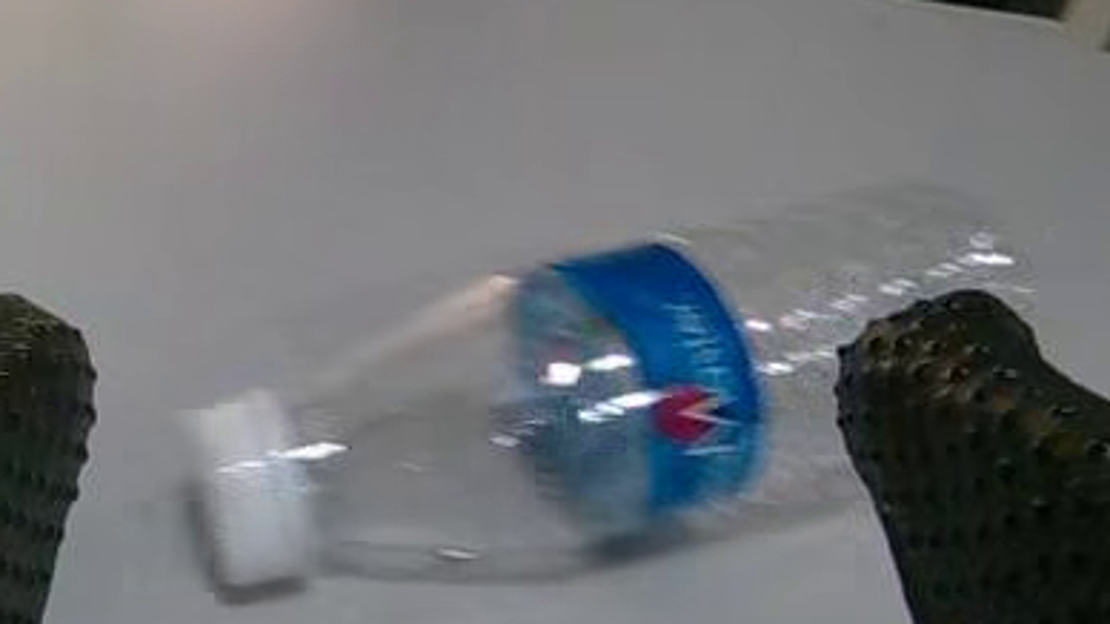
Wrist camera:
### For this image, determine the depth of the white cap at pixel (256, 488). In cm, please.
Depth: 18.3 cm.

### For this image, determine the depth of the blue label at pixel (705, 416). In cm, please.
Depth: 18.6 cm.

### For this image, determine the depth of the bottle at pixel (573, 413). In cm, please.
Depth: 18.9 cm.

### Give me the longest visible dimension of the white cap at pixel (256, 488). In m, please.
Probably 0.030 m.

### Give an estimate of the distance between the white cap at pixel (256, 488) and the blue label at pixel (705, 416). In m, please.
Approximately 0.073 m.

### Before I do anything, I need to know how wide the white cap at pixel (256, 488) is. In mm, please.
Something like 16 mm.

